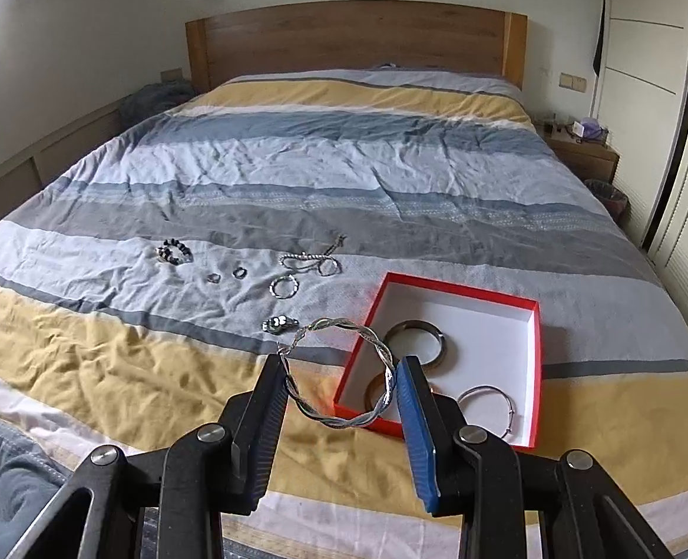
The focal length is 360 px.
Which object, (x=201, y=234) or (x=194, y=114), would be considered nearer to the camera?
(x=201, y=234)

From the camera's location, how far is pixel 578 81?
149.6 centimetres

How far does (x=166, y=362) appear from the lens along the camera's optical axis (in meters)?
0.406

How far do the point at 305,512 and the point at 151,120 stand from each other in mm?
1603

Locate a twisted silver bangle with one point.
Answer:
[343, 323]

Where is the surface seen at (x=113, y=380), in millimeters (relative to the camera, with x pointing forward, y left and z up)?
(377, 288, -127)

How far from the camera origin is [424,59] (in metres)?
1.564

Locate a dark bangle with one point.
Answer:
(418, 324)

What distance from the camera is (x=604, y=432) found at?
0.991 feet

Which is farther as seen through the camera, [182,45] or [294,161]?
[182,45]

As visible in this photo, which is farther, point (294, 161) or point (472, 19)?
point (472, 19)

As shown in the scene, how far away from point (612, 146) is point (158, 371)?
6.791 feet

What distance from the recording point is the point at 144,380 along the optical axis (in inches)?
14.87

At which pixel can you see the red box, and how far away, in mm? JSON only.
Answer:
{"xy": [460, 291], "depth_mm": 453}

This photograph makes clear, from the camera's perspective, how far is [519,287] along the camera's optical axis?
0.488 metres

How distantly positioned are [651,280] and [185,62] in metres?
2.388

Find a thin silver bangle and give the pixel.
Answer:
(485, 388)

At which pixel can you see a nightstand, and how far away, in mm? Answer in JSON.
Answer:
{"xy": [586, 154], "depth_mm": 1401}

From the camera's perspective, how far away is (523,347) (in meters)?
0.412

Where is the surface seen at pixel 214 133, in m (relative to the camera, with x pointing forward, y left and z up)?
(1.165, 0.461, 0.519)

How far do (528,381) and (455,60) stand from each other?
1.727 m

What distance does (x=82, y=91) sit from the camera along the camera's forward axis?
1.416 meters
